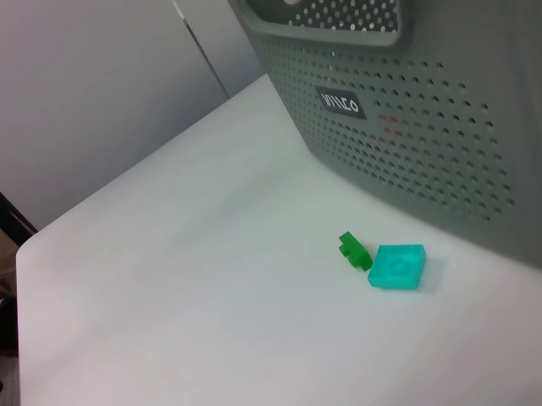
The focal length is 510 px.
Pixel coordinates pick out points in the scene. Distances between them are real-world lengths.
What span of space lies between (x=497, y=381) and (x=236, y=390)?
6.48 inches

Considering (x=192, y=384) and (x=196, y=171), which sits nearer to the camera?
(x=192, y=384)

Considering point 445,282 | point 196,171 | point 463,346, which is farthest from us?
point 196,171

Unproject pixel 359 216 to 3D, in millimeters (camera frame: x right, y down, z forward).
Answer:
(69, 9, 423)

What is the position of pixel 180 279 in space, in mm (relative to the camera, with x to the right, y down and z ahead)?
(-88, 68, 475)

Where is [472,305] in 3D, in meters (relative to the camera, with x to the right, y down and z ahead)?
(0.119, 0.061, 0.313)

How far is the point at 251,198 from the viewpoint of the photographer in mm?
525

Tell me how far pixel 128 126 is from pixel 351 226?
542 millimetres

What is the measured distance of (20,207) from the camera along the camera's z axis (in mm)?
846

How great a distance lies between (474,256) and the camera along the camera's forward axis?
34.0 centimetres

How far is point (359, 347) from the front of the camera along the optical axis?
0.33 m

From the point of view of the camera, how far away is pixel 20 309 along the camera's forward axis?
1.887 feet

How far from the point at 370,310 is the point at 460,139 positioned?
0.432ft

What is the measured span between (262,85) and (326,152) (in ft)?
1.05

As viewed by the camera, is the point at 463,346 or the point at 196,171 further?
the point at 196,171

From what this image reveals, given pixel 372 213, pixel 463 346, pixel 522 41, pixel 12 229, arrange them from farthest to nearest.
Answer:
pixel 12 229
pixel 372 213
pixel 463 346
pixel 522 41

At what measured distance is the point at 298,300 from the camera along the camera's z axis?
0.38m

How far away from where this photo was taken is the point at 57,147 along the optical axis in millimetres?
817

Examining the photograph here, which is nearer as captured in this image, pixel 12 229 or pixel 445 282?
pixel 445 282

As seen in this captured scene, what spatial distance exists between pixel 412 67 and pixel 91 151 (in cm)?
68.1

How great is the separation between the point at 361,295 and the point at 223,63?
0.61 m

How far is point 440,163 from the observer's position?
30.4 centimetres

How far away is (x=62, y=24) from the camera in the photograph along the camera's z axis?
0.75 m
